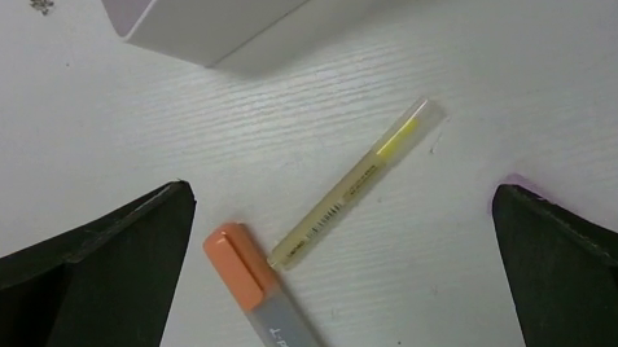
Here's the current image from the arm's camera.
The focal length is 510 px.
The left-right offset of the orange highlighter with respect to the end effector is 30 mm to the left.
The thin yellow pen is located 110 mm from the end effector's fingertips.
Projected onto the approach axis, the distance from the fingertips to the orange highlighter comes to 10 mm.
